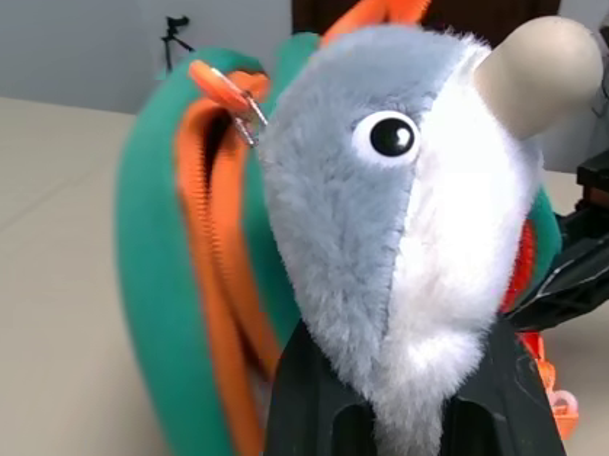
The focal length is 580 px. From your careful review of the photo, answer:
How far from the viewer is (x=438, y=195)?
3.29 inches

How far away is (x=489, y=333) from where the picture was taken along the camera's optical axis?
9.0 cm

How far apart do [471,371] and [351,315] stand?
0.020 metres

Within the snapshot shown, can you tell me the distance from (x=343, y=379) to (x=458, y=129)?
41 mm

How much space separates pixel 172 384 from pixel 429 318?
0.100m

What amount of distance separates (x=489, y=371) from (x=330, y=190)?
0.119ft

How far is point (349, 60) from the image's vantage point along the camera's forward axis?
91 mm

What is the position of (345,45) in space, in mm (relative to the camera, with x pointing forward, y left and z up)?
(93, -7, 29)

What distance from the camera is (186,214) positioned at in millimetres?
160

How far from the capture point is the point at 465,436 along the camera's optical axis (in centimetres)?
8.1

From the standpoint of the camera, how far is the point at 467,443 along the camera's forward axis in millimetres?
80

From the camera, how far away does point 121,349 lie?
43.1 cm

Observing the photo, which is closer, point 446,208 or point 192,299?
point 446,208

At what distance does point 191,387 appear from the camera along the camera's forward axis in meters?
0.160

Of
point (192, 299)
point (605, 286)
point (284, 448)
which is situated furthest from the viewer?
point (605, 286)

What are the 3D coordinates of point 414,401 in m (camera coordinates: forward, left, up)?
(0.082, -0.016, -0.025)

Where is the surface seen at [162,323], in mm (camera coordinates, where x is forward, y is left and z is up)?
(162, 39, -26)

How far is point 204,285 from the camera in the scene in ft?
0.521

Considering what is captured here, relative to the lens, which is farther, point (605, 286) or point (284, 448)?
point (605, 286)

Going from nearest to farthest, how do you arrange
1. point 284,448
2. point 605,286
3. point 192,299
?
point 284,448 → point 192,299 → point 605,286

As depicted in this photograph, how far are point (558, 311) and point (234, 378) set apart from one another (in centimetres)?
14.5

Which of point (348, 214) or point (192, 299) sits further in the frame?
point (192, 299)
